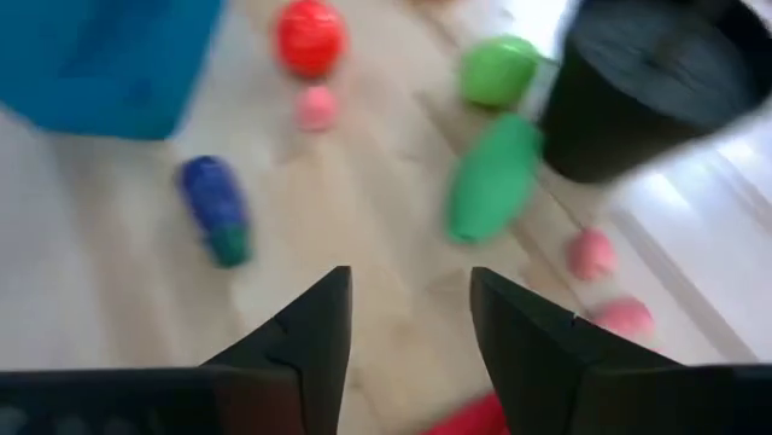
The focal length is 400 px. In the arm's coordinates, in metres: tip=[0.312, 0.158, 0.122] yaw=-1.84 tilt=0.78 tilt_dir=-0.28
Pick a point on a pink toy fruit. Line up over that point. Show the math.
Pink toy fruit: pixel (317, 106)
Where the gripper would land: (399, 343)
Offset right in the image ≈ -0.058 m
Offset up in the image ≈ 0.161 m
Image right, in the arm's axes = (cos(yaw), sin(yaw)) = (cos(-1.84), sin(-1.84)) = (-0.266, -0.964)
Image up, in the arm's axes = (-sin(yaw), cos(yaw)) = (0.964, -0.266)
Move = offset right · image right + offset up · image up = -0.058 · (-0.266, -0.964) + 0.161 · (0.964, -0.266) = (0.171, 0.013) m
Goal = tip + move = (0.312, 0.158) + (0.171, 0.013) = (0.483, 0.171) m
Length of the move = √(0.171² + 0.013²) = 0.171 m
Lined up before moving (within 0.02 m)? 0.171 ≥ 0.02, so no
